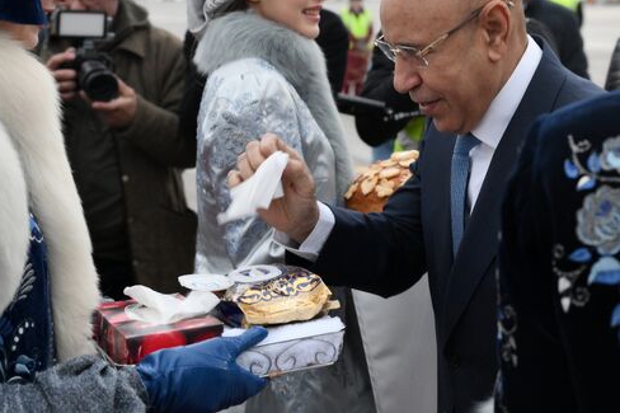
Range to the red gift box at 145,333? (Unit: centimeters) Reply in plain English. Close to 167 cm.
Range to the white napkin at 169,305? (Unit: centimeters) Reply in plain English. Close to 176 cm.
Range to the surface at 258,51? (Unit: centimeters) Reply in plain English. Close to 227 cm.
